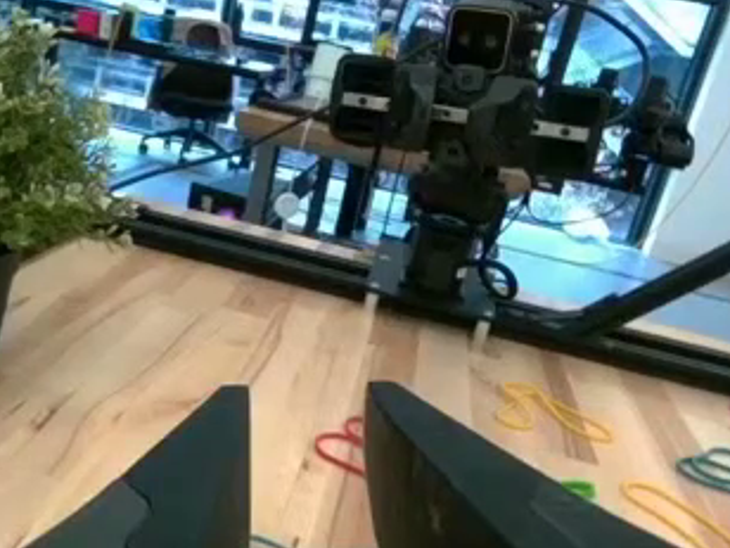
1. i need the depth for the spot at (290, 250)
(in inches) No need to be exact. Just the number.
32
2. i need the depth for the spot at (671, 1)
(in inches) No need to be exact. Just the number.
156
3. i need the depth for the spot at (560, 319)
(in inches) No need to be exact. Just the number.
31
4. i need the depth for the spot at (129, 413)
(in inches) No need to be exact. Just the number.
18
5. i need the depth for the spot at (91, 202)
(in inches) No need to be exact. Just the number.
17
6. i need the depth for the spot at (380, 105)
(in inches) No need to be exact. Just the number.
22
